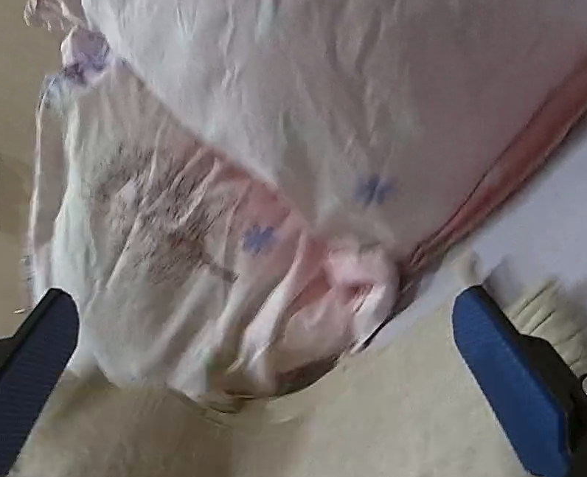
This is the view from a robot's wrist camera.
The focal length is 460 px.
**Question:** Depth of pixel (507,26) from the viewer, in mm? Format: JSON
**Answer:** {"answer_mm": 156}

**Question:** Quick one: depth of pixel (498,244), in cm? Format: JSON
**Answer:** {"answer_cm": 21.3}

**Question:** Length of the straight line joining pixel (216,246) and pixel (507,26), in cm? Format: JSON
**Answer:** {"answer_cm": 23.4}

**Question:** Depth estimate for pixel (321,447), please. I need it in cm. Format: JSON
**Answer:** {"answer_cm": 27.2}

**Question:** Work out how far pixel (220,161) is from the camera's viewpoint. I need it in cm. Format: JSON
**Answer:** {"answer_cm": 30.7}

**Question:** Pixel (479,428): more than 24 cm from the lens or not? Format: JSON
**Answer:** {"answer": false}

